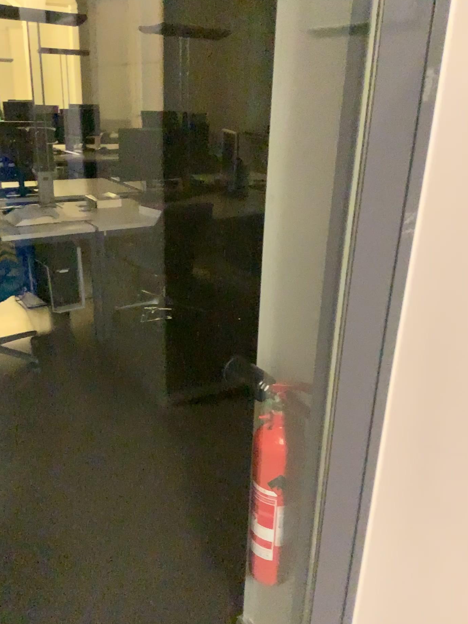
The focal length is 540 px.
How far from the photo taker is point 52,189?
4.03 metres

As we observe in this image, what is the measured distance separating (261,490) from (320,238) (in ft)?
1.76

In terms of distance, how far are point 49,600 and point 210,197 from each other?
3261 millimetres

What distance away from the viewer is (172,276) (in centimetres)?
358

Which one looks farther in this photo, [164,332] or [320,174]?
[164,332]

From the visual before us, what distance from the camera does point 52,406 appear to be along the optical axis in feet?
9.03

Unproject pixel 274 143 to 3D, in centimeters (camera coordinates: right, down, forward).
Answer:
(8, -33, 108)

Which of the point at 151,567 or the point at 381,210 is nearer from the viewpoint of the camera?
the point at 381,210

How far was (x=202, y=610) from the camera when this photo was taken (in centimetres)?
167

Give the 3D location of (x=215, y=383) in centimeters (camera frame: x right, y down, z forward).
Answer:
(-10, 40, 303)

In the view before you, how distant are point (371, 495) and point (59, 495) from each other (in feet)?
4.94

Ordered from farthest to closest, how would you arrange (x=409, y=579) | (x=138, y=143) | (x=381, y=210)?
(x=138, y=143) → (x=409, y=579) → (x=381, y=210)

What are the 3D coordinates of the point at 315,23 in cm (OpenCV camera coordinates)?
(14, -49, 92)

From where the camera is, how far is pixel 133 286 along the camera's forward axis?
3.91m

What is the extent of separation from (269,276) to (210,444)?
1509 mm

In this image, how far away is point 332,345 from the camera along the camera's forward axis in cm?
84

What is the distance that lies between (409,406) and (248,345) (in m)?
2.63

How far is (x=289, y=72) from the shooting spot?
1001mm

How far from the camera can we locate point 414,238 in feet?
2.74

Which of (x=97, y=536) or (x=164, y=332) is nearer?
(x=97, y=536)

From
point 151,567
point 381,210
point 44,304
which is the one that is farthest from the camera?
point 44,304

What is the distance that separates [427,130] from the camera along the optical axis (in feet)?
2.56

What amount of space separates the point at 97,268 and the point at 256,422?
7.87 ft
